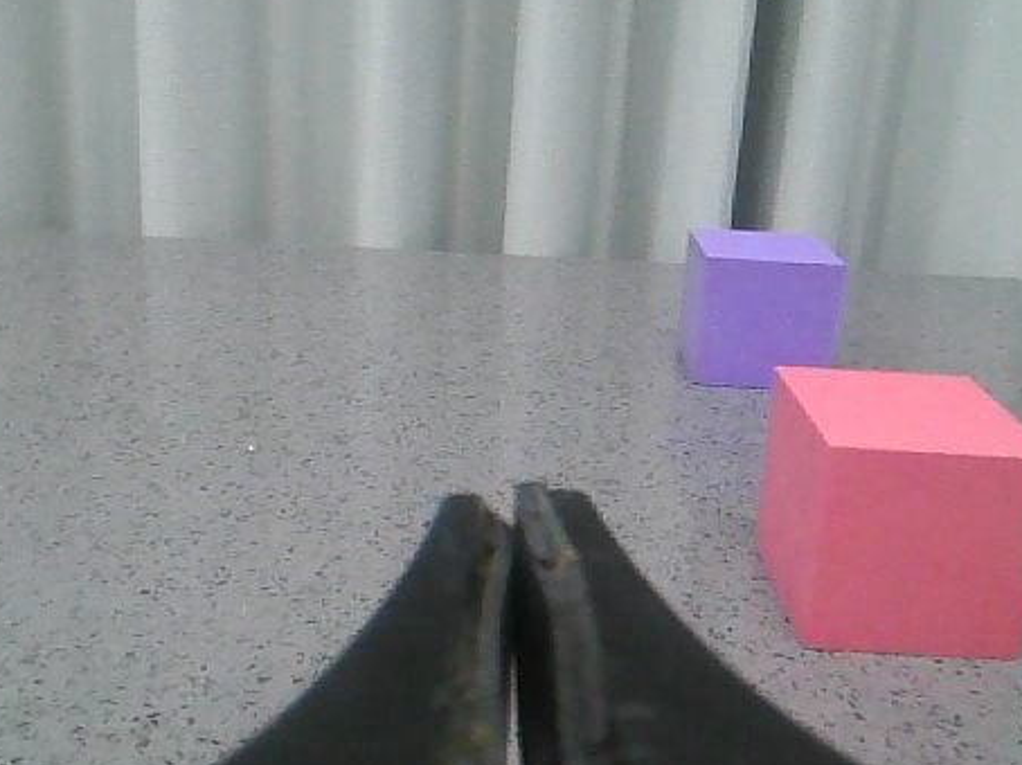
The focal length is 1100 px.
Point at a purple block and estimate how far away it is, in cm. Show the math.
Location: (764, 291)
Endpoints: (756, 385), (768, 232)
Apparent size = sqrt((768 - 756)^2 + (385 - 232)^2) = 153 px
Actual size: about 7.3 cm
Depth = focal length * actual size / apparent size = 1100 * 7.3 / 153 = 52.5 cm
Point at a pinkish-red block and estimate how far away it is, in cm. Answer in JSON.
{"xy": [903, 516], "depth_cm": 29.1}
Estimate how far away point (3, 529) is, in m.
0.342
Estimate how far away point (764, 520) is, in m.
0.351
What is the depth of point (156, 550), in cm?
33.5
